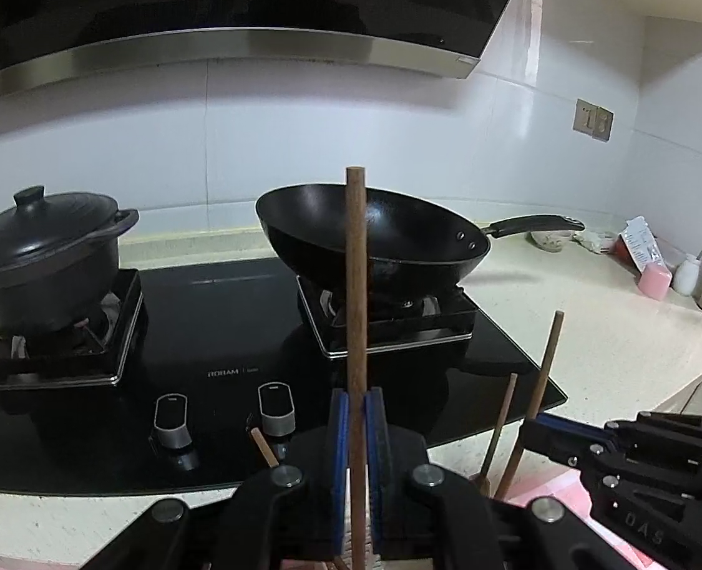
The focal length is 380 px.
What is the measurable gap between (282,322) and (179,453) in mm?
242

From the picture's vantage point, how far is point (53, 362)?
347mm

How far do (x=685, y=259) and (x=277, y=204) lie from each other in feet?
3.460

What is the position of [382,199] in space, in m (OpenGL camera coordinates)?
(0.051, 0.140, -0.616)

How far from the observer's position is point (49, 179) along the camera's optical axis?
552 mm

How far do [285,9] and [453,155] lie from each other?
48.9 centimetres

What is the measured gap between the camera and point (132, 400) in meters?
0.363

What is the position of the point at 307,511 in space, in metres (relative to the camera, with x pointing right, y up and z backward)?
(-0.010, -0.048, -0.072)

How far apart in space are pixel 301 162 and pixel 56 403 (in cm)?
58.4

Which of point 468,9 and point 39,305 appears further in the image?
point 468,9

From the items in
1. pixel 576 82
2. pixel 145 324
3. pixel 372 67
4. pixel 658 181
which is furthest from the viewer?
pixel 658 181

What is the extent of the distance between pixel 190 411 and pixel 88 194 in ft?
1.033

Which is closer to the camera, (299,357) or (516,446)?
(516,446)

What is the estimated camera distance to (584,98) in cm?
81.9

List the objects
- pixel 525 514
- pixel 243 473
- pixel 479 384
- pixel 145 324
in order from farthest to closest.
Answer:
pixel 145 324 → pixel 479 384 → pixel 243 473 → pixel 525 514

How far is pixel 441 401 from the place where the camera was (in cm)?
41.0

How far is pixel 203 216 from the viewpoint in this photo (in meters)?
0.703

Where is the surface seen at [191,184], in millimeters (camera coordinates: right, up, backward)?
(-300, 191, -667)

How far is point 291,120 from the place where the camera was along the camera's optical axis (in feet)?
2.192

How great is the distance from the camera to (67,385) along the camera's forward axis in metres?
0.358

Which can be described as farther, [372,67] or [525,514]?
[372,67]

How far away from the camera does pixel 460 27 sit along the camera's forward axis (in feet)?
1.736

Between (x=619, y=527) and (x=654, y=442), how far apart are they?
0.246ft
